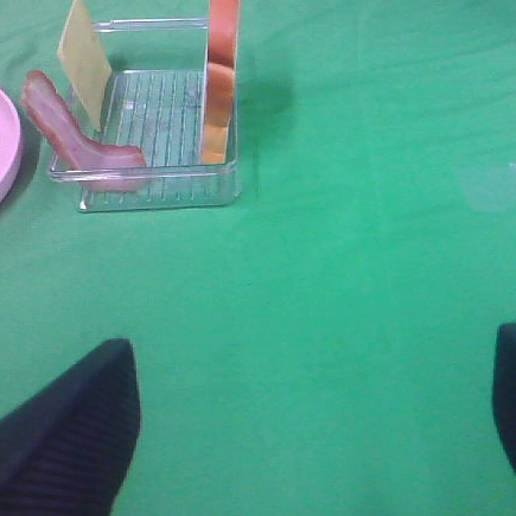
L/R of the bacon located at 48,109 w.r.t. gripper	left
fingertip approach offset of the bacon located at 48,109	32 centimeters
